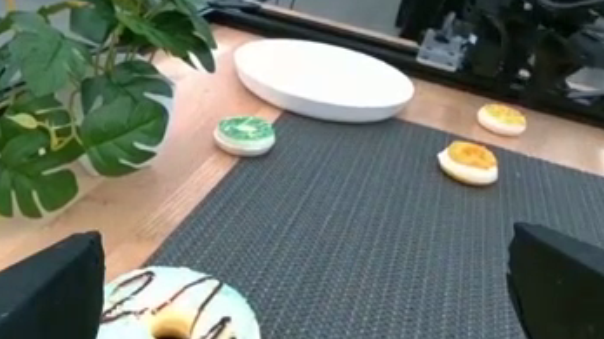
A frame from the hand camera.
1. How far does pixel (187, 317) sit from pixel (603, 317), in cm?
19.8
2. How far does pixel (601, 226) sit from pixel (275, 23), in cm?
47.5
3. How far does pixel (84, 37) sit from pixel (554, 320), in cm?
31.2
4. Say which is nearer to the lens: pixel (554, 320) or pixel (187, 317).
pixel (554, 320)
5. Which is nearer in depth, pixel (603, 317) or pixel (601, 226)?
pixel (603, 317)
